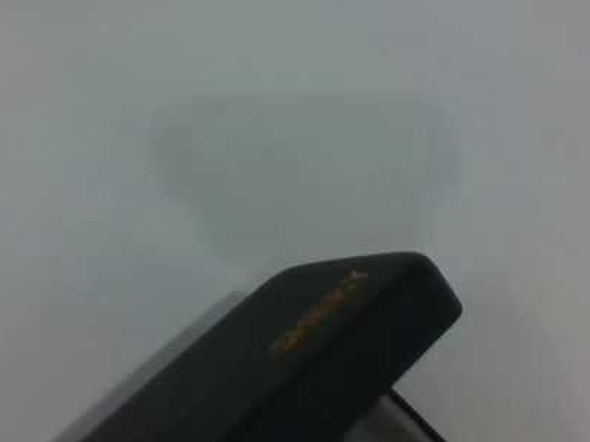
> I'm trying to figure out if the lid seen at (256, 435) or the spot at (274, 331) is closer to the camera. Which?
The lid seen at (256, 435)
> What's the camera's distance to the spot at (182, 224)?
10.8 inches
> distance camera the spot at (527, 388)
10.9 inches
> Along the viewing direction, how far away is the spot at (53, 166)?
10.7 inches
> Tell me how far into the scene the spot at (385, 166) sits, measured from the camera.
11.9 inches
